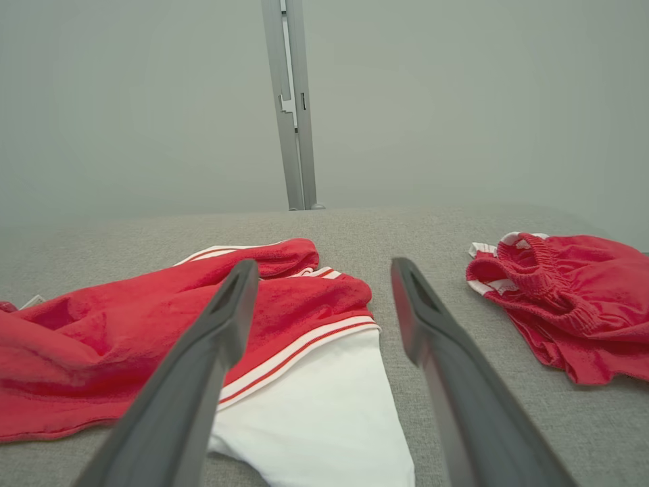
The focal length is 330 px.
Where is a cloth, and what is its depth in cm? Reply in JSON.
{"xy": [314, 430], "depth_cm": 20.2}
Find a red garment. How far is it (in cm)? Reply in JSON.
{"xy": [608, 316], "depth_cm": 22.3}
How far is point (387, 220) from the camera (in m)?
0.45
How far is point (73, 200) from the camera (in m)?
0.87
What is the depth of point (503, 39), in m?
0.64
